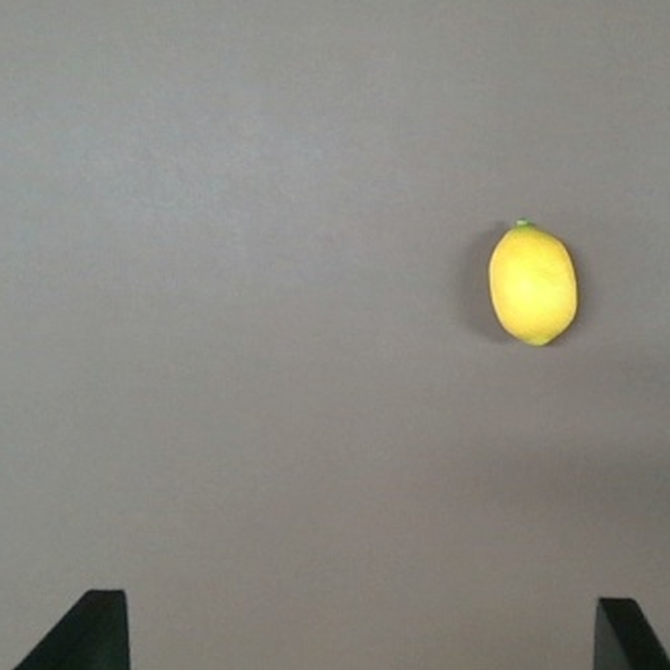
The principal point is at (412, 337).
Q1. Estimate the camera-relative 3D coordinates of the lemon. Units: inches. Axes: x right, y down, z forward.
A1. (3.3, -1.9, 22.3)

